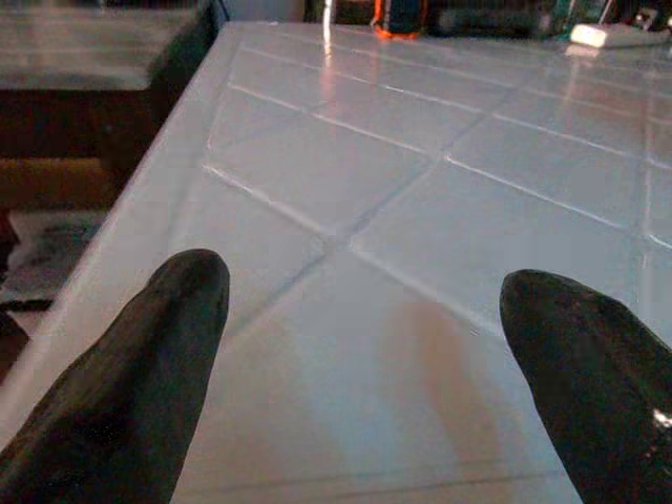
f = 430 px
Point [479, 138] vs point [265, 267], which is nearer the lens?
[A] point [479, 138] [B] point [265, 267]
B
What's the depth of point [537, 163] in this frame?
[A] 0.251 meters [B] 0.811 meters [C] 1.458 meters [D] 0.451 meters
A
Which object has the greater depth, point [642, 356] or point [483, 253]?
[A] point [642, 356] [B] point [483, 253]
B
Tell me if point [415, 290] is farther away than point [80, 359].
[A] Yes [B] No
A
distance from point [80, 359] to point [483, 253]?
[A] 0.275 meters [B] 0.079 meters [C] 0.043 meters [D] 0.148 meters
D
